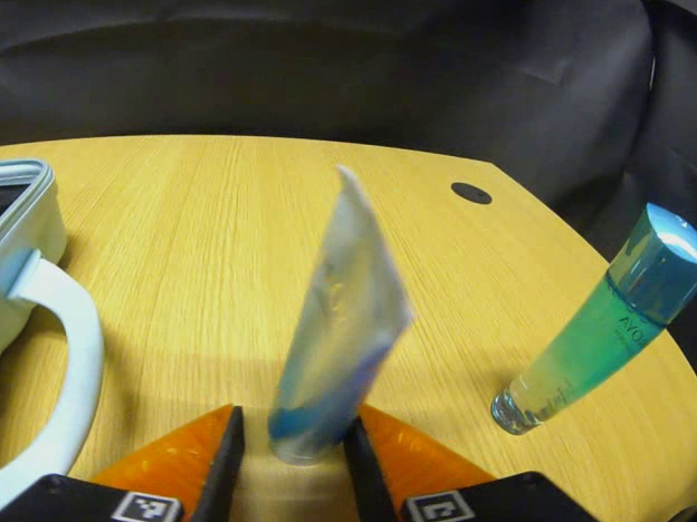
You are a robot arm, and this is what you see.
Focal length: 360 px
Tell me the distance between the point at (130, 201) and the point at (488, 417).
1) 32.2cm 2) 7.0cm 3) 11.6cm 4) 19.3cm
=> 1) 32.2cm
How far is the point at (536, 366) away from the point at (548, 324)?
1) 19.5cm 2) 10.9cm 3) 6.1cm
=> 2) 10.9cm
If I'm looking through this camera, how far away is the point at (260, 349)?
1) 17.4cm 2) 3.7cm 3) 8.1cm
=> 1) 17.4cm
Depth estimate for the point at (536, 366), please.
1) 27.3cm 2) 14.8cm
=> 2) 14.8cm
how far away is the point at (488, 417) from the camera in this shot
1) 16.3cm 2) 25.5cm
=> 1) 16.3cm
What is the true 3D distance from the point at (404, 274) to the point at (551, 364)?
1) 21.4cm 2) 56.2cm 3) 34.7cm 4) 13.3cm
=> 4) 13.3cm
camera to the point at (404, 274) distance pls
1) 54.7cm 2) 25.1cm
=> 2) 25.1cm
